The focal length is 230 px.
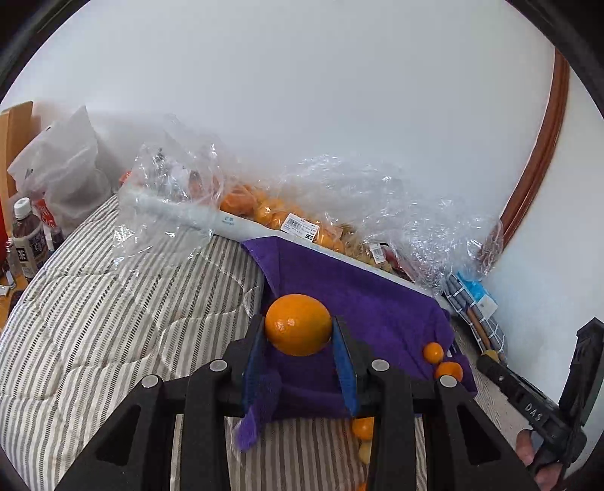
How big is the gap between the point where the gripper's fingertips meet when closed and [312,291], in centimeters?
17.6

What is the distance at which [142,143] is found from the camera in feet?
1.134

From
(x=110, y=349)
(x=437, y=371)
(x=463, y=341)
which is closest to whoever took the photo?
(x=110, y=349)

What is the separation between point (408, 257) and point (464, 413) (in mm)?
407

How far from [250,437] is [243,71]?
498 mm

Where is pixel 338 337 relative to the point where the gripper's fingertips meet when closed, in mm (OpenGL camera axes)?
(19, 0, 28)

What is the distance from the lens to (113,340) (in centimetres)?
14.5

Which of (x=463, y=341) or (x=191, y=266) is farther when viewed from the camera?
(x=463, y=341)

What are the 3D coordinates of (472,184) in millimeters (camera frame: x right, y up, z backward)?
(462, 206, -462)

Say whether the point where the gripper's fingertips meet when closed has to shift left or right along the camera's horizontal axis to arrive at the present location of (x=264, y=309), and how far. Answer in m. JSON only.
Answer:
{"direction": "left", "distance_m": 0.031}

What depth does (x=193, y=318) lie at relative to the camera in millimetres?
206

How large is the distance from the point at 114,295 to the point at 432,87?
64.1 cm

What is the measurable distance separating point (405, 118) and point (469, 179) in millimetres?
250

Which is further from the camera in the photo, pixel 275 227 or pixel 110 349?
pixel 275 227

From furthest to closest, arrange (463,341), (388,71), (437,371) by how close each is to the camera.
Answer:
(463,341)
(388,71)
(437,371)

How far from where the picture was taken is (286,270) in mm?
303

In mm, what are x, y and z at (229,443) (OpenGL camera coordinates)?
(-52, -137, -130)

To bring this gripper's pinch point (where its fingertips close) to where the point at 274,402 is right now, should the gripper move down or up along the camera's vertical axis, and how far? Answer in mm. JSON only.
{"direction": "down", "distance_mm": 61}

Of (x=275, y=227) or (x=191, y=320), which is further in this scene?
(x=275, y=227)

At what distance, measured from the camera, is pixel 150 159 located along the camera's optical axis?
23.5cm

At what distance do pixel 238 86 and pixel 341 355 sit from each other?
439 millimetres

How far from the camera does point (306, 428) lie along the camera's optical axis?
16.4cm

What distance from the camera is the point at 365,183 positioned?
0.427m

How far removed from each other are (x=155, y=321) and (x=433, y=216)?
1.584 feet

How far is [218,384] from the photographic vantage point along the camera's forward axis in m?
0.069

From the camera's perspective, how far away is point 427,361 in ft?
0.910

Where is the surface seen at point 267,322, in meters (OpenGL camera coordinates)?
(-0.015, -0.030, -0.113)
